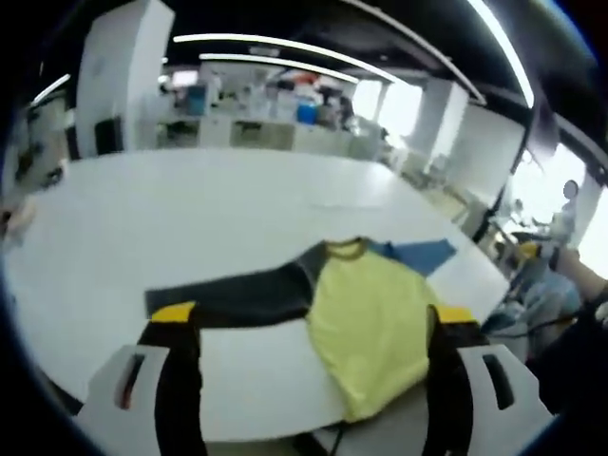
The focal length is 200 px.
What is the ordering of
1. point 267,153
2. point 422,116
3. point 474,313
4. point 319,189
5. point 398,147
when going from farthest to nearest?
point 422,116, point 398,147, point 267,153, point 319,189, point 474,313

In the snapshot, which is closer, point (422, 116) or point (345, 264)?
point (345, 264)

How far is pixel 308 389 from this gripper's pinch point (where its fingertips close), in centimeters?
22.9

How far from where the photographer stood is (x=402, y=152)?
2.89m

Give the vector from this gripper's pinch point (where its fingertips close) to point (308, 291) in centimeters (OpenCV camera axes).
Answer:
(-0.5, 8.6, 26.4)

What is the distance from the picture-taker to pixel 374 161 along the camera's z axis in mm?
2356

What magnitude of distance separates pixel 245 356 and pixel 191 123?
4684 mm

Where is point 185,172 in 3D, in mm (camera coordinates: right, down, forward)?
(-506, -201, 681)

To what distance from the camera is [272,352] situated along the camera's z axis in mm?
271

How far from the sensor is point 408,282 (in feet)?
1.51

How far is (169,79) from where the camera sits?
366.7cm

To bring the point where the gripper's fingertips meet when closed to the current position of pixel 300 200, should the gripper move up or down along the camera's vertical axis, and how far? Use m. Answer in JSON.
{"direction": "up", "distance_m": 0.124}

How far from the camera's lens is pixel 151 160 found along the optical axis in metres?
0.72

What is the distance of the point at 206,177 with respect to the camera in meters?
0.68

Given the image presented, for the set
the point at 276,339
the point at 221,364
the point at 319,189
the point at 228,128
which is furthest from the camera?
the point at 228,128

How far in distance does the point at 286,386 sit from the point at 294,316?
0.13 meters

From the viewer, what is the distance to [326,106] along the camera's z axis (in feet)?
12.89

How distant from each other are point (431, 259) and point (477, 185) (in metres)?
4.84

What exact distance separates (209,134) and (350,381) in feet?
8.04

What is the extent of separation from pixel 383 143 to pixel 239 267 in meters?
2.89

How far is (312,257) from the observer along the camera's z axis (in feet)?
1.53

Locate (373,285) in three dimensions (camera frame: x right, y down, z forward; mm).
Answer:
(143, 145, 437)

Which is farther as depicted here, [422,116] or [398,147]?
[422,116]

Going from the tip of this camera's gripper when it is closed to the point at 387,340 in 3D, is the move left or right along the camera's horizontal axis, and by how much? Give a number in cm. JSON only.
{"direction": "right", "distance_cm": 14.5}

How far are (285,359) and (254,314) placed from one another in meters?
0.10

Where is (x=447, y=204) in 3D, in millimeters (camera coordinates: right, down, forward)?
(2877, -378, 3583)
